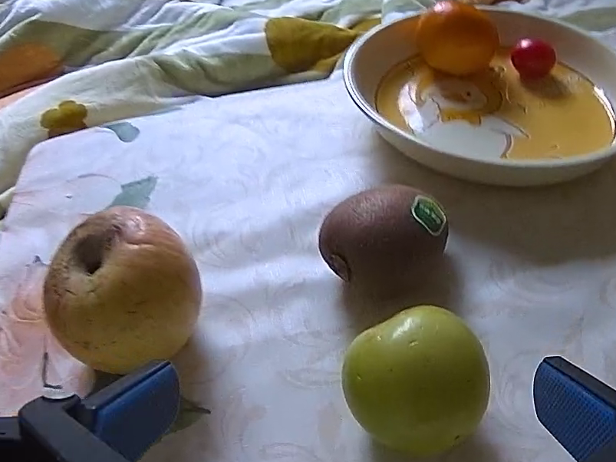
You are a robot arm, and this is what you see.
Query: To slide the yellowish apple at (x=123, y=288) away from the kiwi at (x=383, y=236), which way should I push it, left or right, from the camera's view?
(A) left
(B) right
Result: A
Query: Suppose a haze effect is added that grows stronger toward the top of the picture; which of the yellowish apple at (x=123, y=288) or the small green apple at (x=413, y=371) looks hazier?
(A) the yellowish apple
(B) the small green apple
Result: A
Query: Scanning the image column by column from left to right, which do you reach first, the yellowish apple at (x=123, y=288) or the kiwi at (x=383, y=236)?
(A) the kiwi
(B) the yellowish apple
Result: B
